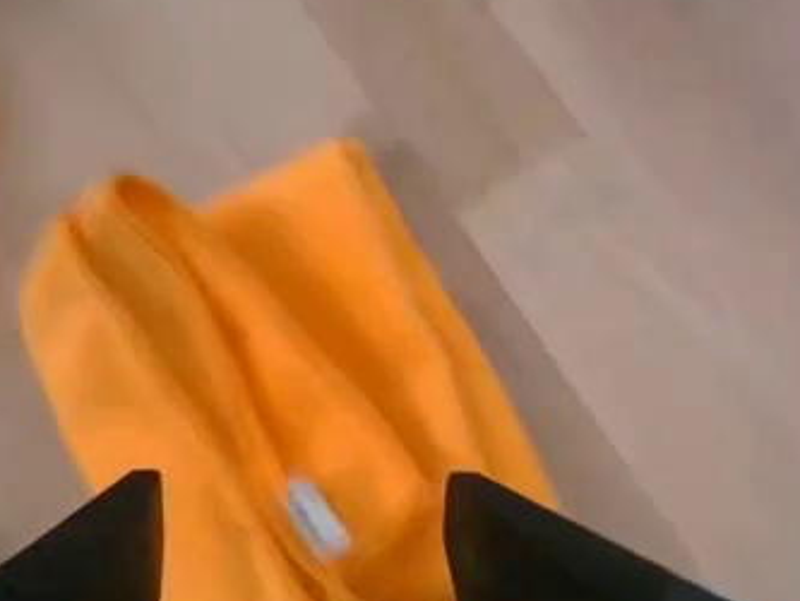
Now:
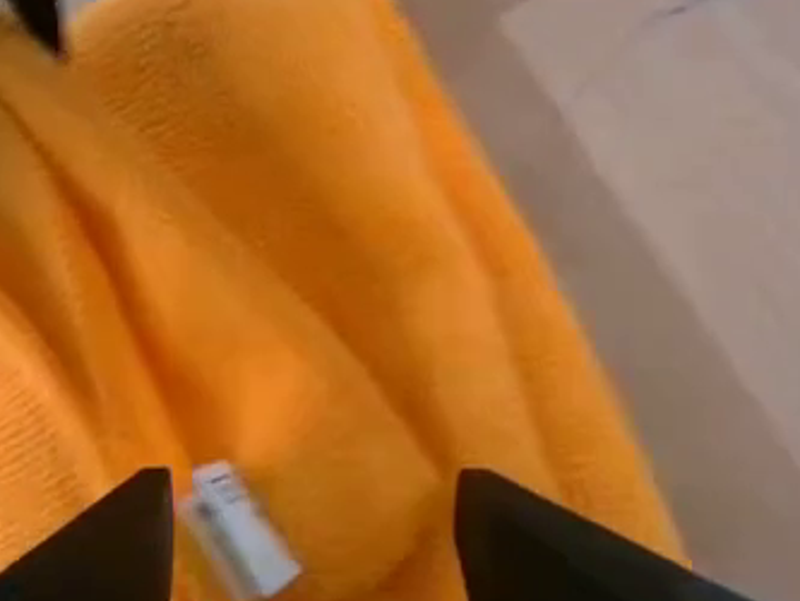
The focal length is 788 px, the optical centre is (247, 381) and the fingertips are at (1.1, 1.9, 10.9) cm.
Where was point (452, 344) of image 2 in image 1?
[438, 409]
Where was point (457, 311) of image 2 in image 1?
[434, 385]
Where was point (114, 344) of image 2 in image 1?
[239, 403]
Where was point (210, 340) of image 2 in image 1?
[294, 401]
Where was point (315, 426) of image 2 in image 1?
[362, 452]
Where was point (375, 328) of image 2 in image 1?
[393, 399]
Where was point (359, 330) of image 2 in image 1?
[383, 400]
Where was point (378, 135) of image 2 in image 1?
[385, 283]
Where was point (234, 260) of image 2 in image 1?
[310, 354]
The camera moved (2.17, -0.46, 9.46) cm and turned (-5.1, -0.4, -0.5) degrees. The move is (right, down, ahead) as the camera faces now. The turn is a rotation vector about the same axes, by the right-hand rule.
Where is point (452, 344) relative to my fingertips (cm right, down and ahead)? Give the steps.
Same point in image 1: (438, 409)
Lens distortion: small
Without the rotation = (438, 409) rotated by (5.1, 0.4, 0.5) degrees = (444, 340)
Disparity in x = 444 − 452 = -8 px, too small to triangulate
Estimated depth ≈ 12.5 cm
Right of the camera = (x − centre x) × depth / focal length = (452 − 247) × 12.5 / 788 = 3.3 cm
Down from the camera = (y − centre y) × depth / focal length = (344 − 381) × 12.5 / 788 = -0.6 cm
From the fingertips = (right, down, depth) − fingertips = (3.3, -0.6, 12.5) − (1.1, 1.9, 10.9) = (2.2, -2.5, 1.6) cm
Between the fingers? no
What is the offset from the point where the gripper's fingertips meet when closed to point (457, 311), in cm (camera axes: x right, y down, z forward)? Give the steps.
Same point in image 1: (434, 385)
Lens distortion: small, but the shift is too small to rely on once the turn is undone
Estimated depth ≈ 12.6 cm
Right of the camera = (x − centre x) × depth / focal length = (457 − 247) × 12.6 / 788 = 3.4 cm
Down from the camera = (y − centre y) × depth / focal length = (311 − 381) × 12.6 / 788 = -1.1 cm
From the fingertips = (right, down, depth) − fingertips = (3.4, -1.1, 12.6) − (1.1, 1.9, 10.9) = (2.3, -3.0, 1.7) cm
Between the fingers? no
